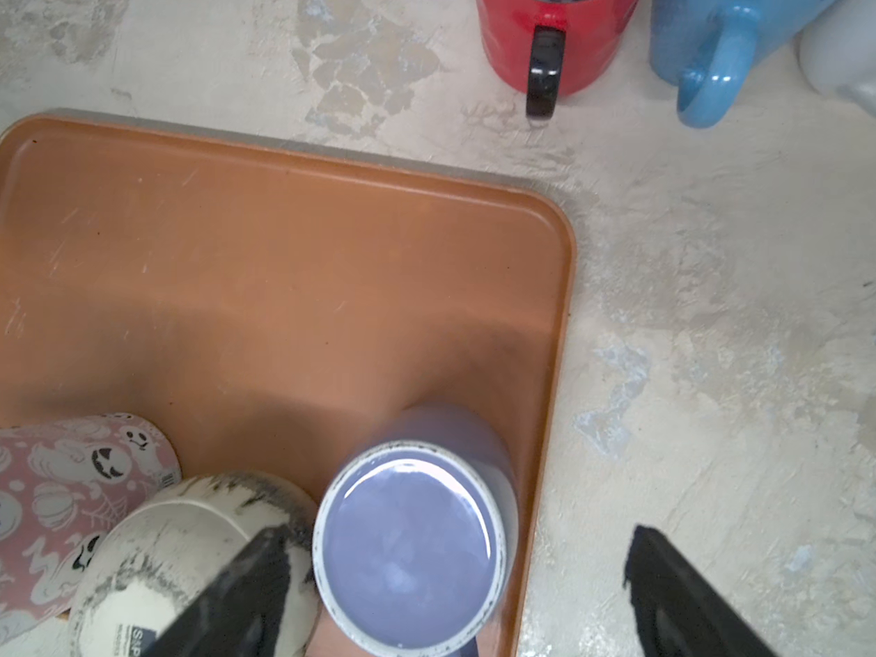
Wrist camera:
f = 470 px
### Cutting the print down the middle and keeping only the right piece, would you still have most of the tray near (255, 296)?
no

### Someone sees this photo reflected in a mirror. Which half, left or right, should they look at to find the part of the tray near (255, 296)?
right

